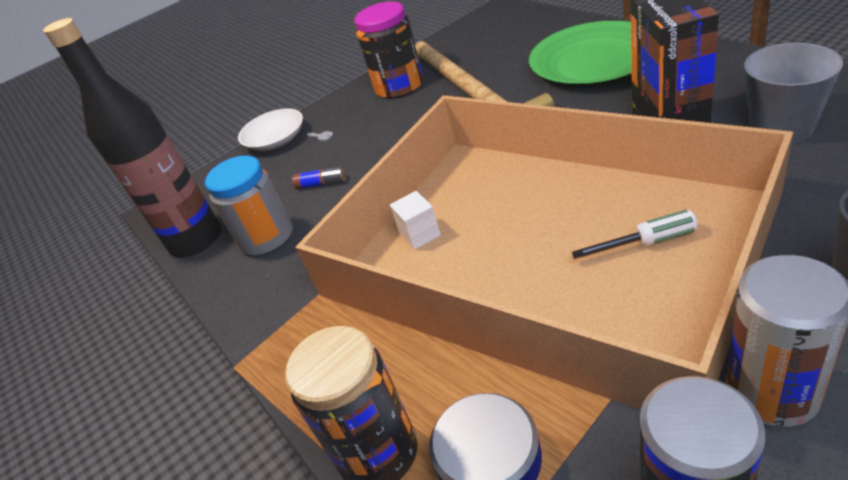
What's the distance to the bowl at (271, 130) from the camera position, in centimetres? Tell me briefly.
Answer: It's 100 centimeters away.
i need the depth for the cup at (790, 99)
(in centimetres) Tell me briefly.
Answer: 65 centimeters, roughly.
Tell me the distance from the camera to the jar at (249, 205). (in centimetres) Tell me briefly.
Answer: Close to 72 centimeters.
